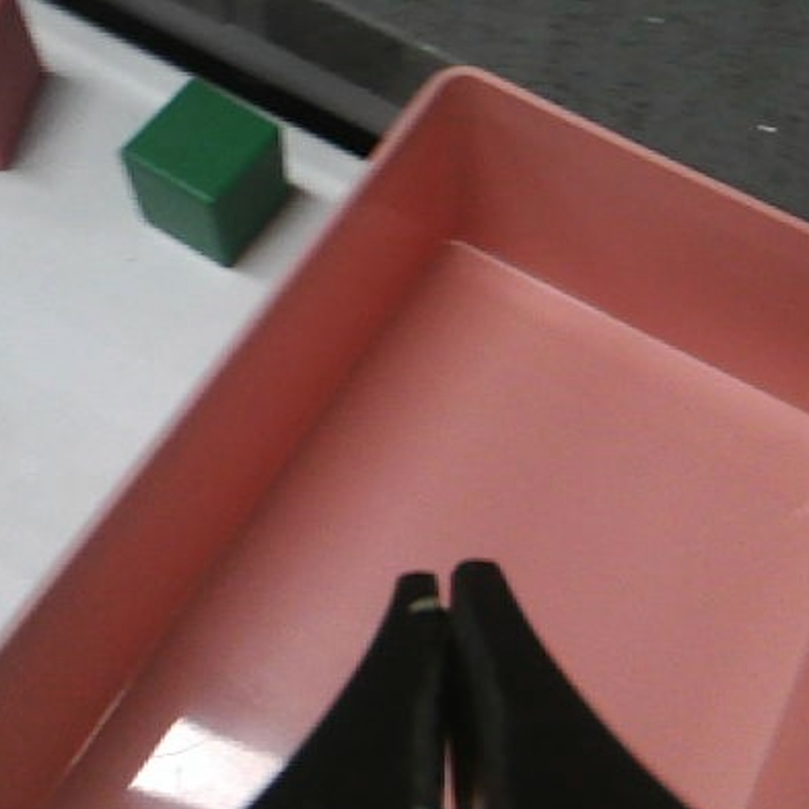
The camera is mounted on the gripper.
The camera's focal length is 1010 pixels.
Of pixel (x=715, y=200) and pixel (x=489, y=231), pixel (x=715, y=200) is higher.
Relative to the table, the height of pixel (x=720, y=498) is 0.0 centimetres.
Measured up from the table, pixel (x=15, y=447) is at 0.0 centimetres.
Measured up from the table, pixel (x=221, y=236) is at 2.5 centimetres.
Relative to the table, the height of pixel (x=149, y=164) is 5.0 centimetres.
